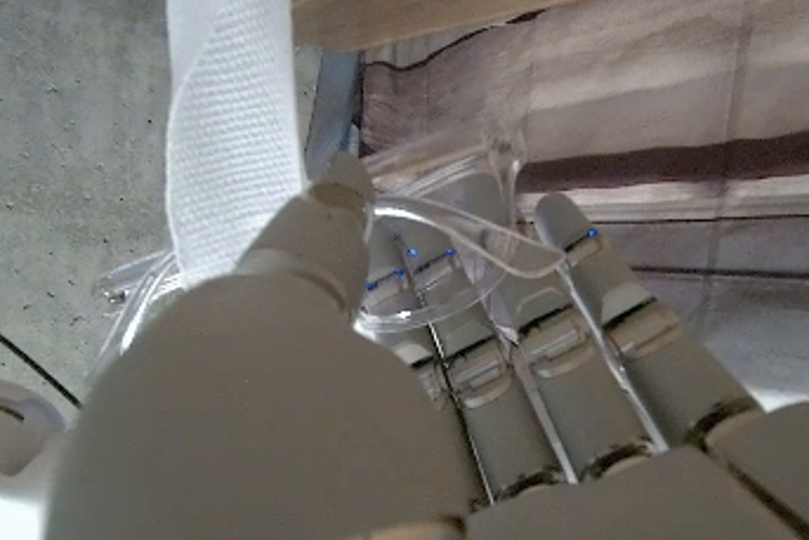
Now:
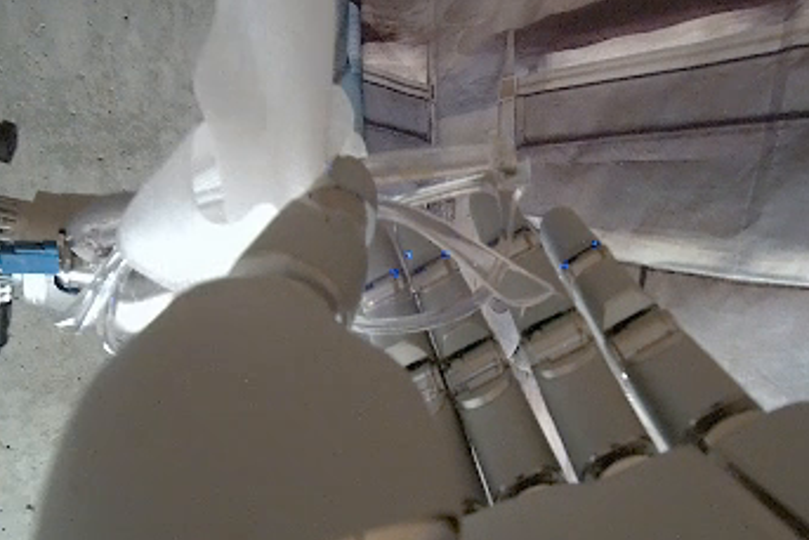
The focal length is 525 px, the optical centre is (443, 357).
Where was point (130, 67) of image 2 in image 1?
[147, 162]
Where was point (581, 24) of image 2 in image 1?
[553, 174]
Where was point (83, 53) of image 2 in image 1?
[105, 147]
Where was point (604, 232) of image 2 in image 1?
hidden
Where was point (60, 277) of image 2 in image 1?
moved
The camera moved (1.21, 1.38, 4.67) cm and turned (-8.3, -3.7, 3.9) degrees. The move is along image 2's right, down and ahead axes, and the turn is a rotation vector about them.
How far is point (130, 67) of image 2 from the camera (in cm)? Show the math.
Same point in image 1: (147, 162)
Lens distortion: small, but non-square pixels can throw off triangulation
Estimated depth ≈ 67.9 cm
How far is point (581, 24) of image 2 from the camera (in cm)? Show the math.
Same point in image 1: (553, 174)
Lens distortion: small, but non-square pixels can throw off triangulation
Estimated depth ≈ 54.7 cm
